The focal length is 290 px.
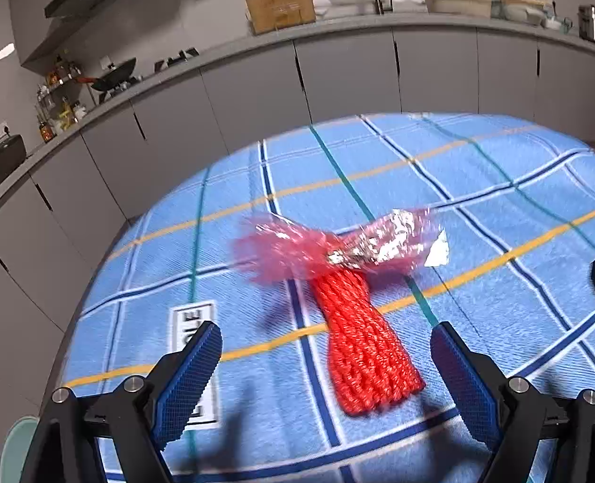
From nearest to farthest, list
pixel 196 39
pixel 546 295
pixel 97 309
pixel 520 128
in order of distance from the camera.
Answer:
1. pixel 546 295
2. pixel 97 309
3. pixel 520 128
4. pixel 196 39

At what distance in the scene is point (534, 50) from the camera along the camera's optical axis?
87.4 cm

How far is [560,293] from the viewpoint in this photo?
0.438ft

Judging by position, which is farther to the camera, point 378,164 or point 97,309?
point 378,164

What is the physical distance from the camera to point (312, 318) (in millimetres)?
180

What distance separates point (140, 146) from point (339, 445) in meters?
1.597

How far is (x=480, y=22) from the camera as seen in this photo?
848mm

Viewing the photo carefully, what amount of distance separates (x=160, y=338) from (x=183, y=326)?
2.1cm

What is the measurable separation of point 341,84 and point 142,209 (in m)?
1.310

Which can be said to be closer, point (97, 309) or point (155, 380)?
point (155, 380)

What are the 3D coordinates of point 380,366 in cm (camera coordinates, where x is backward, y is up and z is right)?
(-12.7, -6.0, 3.9)

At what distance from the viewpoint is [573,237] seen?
15.5cm

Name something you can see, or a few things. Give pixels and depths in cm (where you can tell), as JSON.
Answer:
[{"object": "blue checked tablecloth", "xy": [491, 182], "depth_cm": 23.5}, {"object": "red foam net sleeve", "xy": [365, 343]}]

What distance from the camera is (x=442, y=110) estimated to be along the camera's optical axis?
1186 millimetres

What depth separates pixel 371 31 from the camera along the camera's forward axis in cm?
97.3

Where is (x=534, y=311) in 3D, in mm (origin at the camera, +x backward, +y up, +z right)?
(-135, -44, 147)

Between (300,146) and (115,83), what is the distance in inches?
62.01

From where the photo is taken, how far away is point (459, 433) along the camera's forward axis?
105 mm
